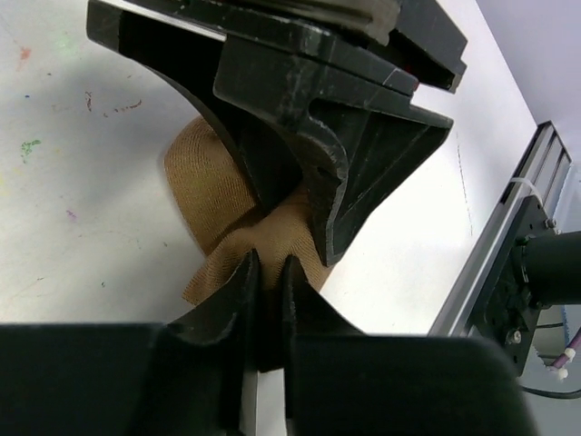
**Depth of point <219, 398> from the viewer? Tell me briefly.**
It's about 2.1 inches away.

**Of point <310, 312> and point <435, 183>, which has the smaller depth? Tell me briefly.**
Looks like point <310, 312>.

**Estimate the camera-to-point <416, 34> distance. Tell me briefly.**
Close to 3.3 inches.

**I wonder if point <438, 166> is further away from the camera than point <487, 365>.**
Yes.

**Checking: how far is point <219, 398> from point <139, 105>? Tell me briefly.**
Best guess: 5.8 inches.

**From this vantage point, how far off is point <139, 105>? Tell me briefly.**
About 6.4 inches from the camera.

